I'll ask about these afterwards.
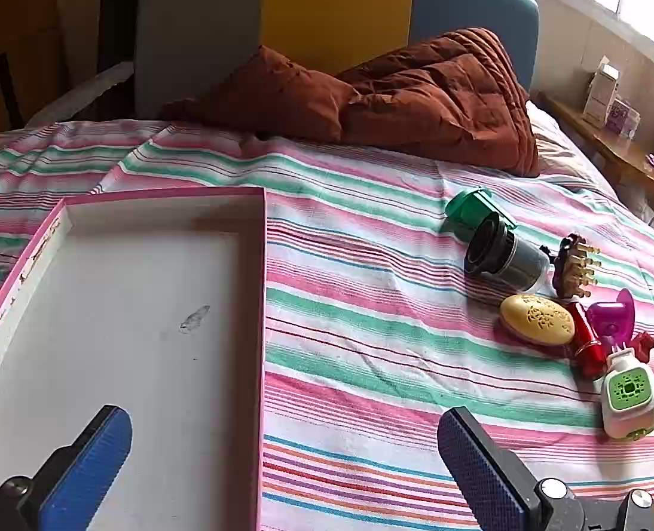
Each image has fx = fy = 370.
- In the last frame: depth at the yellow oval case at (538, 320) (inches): 9.6
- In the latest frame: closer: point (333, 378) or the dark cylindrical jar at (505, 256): point (333, 378)
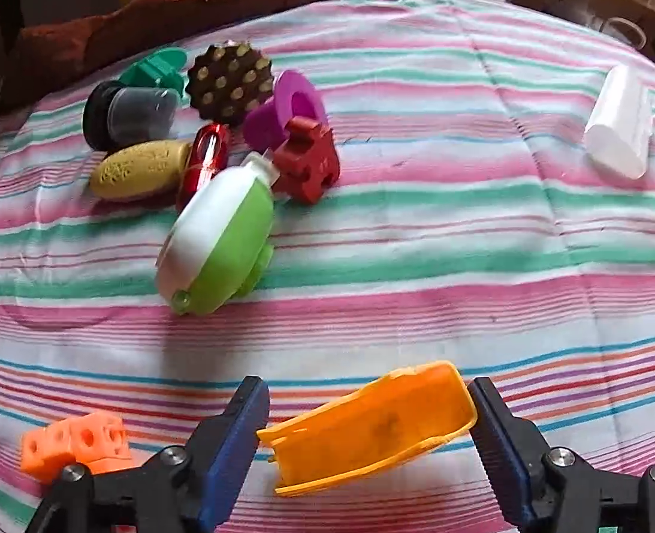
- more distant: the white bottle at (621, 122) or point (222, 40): point (222, 40)
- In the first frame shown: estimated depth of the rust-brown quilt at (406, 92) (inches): 17.3
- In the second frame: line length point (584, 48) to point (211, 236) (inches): 18.0
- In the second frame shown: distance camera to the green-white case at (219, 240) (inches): 5.2
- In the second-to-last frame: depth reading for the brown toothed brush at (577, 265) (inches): 11.2
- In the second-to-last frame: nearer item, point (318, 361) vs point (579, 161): point (318, 361)
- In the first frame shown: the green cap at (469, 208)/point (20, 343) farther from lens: green cap at (469, 208)
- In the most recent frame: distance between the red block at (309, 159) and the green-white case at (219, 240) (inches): 2.7
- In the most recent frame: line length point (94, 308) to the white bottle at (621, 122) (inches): 14.3
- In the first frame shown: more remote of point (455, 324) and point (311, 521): point (455, 324)
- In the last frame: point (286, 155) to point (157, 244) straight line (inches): 3.5
